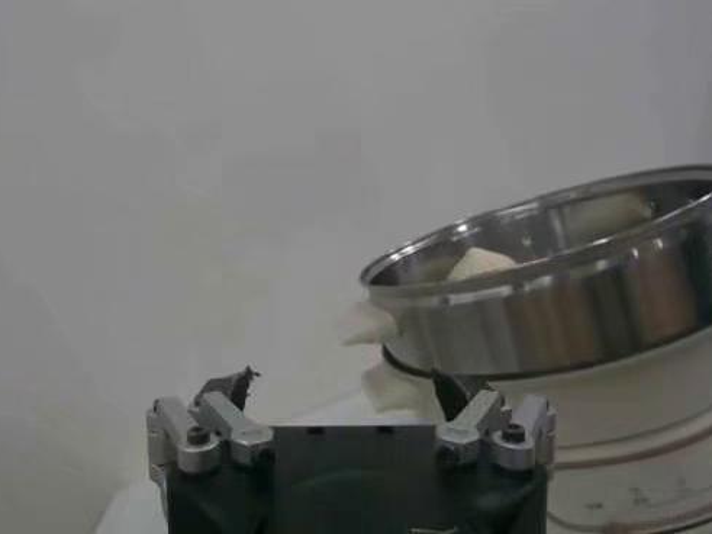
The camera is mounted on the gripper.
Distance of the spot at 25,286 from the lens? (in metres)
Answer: 0.619 metres
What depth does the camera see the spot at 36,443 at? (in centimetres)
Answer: 65.1 centimetres
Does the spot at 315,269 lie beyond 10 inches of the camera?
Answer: Yep
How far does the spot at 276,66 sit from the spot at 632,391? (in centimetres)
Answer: 57.4 centimetres
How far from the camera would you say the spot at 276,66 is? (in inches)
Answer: 25.8 inches
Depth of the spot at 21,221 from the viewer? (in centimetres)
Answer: 60.8 centimetres
